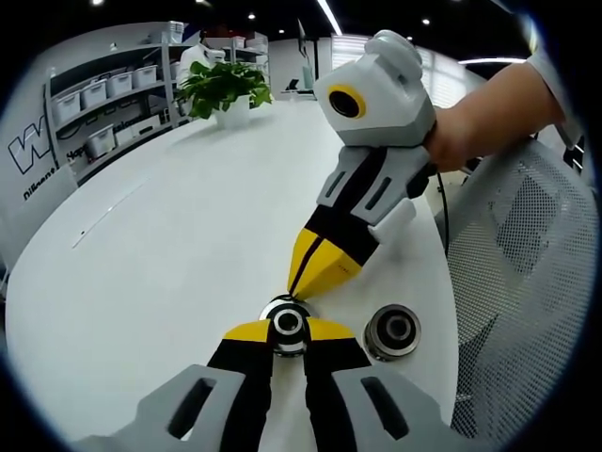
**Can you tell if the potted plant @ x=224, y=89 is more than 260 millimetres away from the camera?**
Yes

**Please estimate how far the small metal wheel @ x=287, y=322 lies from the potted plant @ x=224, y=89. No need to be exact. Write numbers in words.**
Seven hundred thirty-six millimetres

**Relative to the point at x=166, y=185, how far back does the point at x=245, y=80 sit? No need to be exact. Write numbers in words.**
Two hundred nine millimetres

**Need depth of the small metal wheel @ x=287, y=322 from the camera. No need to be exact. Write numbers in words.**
One hundred twenty-seven millimetres

